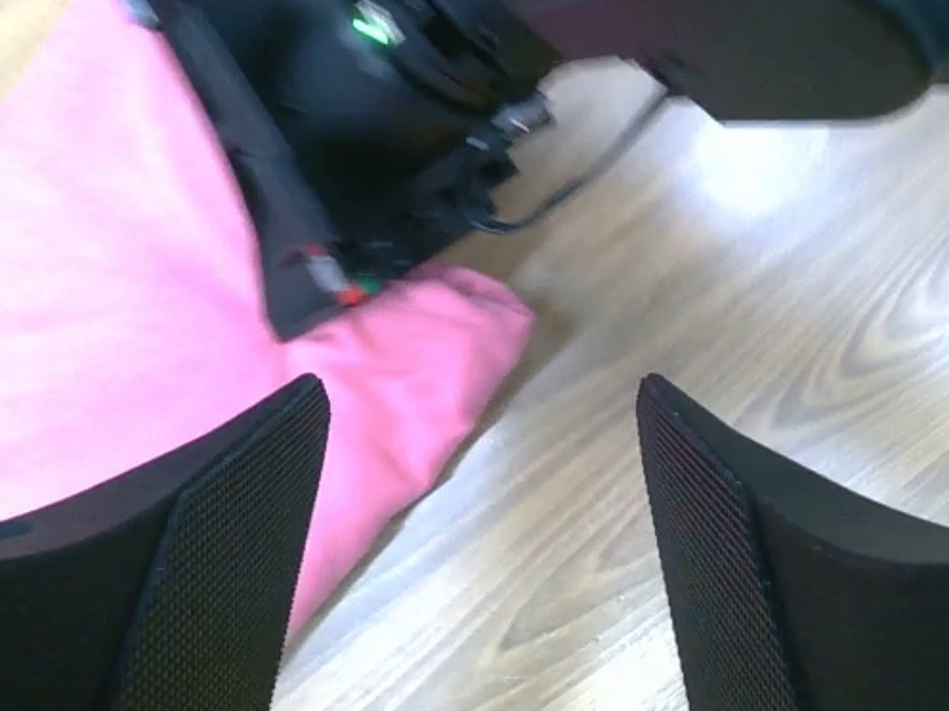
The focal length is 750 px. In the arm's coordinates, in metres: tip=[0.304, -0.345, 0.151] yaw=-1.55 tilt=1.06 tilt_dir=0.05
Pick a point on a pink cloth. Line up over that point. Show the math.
Pink cloth: at (81, 329)
Where the gripper would land: (519, 405)
Offset right in the image ≈ -0.176 m
Offset up in the image ≈ 0.032 m
Image right, in the arm's axes = (cos(yaw), sin(yaw)) = (cos(-1.55), sin(-1.55)) = (0.021, -1.000)
Image up, in the arm's axes = (-sin(yaw), cos(yaw)) = (1.000, 0.021)
Move = offset right · image right + offset up · image up = -0.176 · (0.021, -1.000) + 0.032 · (1.000, 0.021) = (0.028, 0.177) m
New position = tip + move = (0.304, -0.345) + (0.028, 0.177) = (0.332, -0.168) m
Distance to move = √(0.028² + 0.177²) = 0.179 m
Lined up to begin with (within 0.02 m)? 0.179 ≥ 0.02, so no
